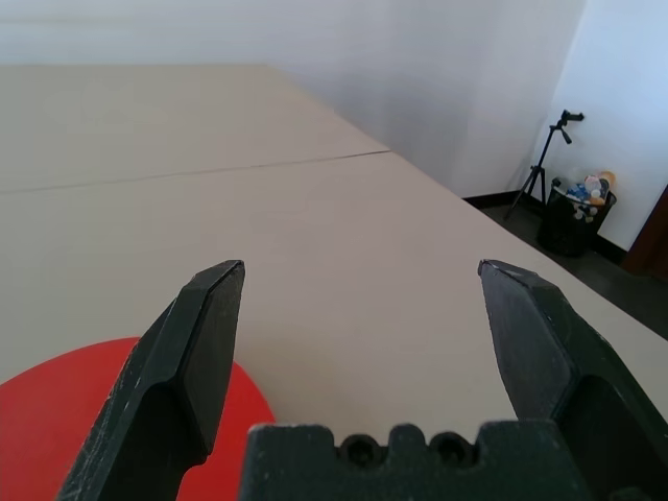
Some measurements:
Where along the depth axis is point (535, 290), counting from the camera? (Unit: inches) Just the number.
3.8
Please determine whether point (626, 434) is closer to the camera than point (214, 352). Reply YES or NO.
YES
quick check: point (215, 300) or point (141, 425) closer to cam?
point (141, 425)
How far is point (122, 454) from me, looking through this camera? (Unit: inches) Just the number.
2.5
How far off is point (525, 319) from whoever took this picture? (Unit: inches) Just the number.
3.7
